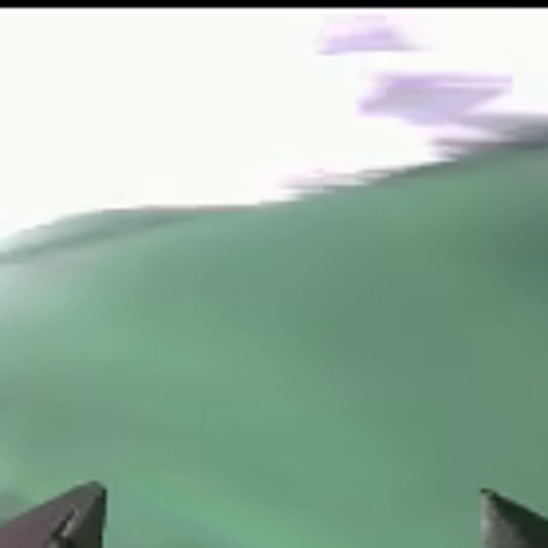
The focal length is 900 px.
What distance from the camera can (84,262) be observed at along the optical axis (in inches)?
13.58

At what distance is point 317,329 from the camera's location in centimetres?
28.4

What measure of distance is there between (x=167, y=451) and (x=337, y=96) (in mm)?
161

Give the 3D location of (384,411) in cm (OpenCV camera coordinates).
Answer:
(3.4, 4.2, 27.7)

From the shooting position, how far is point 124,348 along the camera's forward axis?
1.135ft

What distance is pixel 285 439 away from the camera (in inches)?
12.08

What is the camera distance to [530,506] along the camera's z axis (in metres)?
0.25

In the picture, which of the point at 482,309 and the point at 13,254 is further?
the point at 13,254

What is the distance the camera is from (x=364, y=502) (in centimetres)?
29.4

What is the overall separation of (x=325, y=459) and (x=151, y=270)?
91mm

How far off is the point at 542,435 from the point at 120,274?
164 mm

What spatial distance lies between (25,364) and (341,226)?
0.609ft

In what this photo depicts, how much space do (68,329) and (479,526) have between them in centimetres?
18.3

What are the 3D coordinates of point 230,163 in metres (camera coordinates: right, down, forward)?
(-0.013, -0.034, 0.287)

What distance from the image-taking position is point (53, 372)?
1.251 feet

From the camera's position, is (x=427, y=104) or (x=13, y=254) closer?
(x=427, y=104)

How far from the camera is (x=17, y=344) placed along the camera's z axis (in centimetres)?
39.1

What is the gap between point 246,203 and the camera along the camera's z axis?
0.943ft

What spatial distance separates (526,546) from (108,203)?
0.22 m

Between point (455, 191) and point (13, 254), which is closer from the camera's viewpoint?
point (455, 191)

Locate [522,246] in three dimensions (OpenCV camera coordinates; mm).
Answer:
(63, -7, 233)
